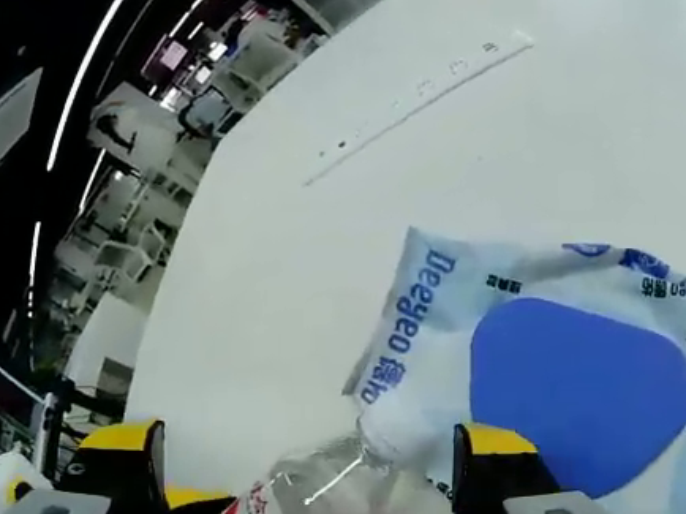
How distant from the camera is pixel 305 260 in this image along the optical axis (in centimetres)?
29.7

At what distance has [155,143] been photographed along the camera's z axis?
9.033 feet

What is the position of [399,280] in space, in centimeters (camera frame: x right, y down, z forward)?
(3.0, 1.2, 17.5)

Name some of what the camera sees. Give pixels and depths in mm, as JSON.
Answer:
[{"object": "blue-and-white tissue pack", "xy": [580, 377], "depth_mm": 102}]

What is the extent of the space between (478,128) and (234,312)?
294 millimetres

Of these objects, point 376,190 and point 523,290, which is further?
point 376,190

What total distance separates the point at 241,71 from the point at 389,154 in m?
2.501

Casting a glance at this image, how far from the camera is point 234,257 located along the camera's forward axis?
0.416 meters

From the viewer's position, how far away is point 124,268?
282.0cm

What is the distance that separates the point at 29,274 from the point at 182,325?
5463 millimetres

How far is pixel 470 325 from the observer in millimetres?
154

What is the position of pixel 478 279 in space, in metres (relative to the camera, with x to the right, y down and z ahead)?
(0.069, 0.010, 0.161)

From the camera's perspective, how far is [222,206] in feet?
1.875

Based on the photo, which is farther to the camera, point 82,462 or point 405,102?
point 405,102

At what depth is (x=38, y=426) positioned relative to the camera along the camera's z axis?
352 mm

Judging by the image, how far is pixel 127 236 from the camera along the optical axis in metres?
4.075

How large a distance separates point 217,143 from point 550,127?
124.69 inches

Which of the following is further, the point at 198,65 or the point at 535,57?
the point at 198,65
